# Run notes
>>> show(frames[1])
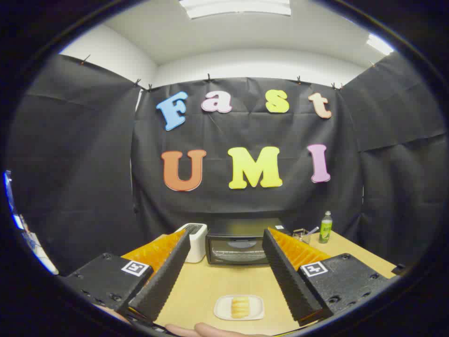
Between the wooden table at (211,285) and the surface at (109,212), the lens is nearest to the wooden table at (211,285).
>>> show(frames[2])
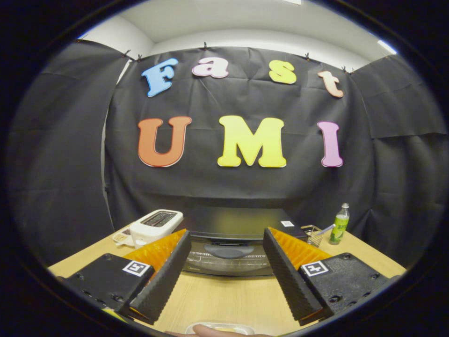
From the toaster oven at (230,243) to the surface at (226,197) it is 0.397 metres.
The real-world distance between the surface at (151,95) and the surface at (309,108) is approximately 0.968 metres.
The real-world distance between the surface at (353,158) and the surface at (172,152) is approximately 1.049 metres.
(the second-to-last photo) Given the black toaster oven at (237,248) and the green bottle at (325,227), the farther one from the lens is the green bottle.
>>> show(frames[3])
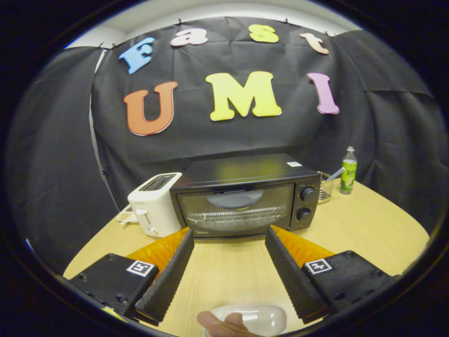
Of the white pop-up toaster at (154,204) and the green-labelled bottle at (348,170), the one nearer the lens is the white pop-up toaster.
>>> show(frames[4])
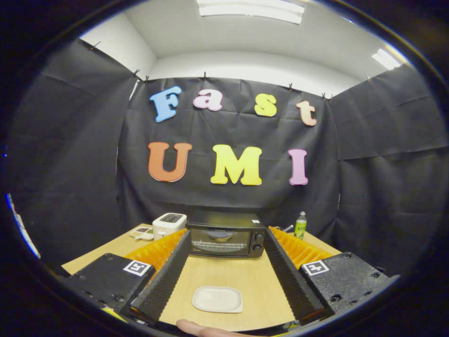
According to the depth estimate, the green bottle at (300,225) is 0.683 metres from the camera.
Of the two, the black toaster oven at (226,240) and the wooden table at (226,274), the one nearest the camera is the wooden table.
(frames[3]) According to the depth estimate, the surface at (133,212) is 0.340 metres from the camera.
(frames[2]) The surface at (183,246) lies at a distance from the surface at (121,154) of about 0.836 metres.
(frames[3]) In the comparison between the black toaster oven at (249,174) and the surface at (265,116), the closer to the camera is the black toaster oven at (249,174).
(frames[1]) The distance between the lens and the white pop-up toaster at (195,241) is 0.527 metres.
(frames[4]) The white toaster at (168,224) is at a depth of 0.565 metres.
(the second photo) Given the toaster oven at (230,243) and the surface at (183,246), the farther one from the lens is the toaster oven at (230,243).
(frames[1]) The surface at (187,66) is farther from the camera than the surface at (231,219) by 0.603 metres.
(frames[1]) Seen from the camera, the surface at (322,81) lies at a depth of 1.092 metres.
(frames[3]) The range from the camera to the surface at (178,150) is 0.676 metres.
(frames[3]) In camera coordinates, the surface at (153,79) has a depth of 0.633 metres.
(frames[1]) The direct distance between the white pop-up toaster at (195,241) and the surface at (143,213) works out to 0.643 metres.
